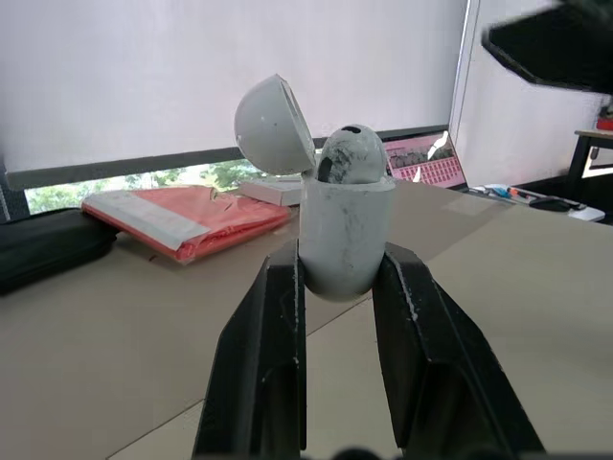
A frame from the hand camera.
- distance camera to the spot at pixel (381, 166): 82 millimetres.
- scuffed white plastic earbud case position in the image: (344, 231)
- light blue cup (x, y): Not in frame.
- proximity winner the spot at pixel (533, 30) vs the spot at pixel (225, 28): The spot at pixel (533, 30).
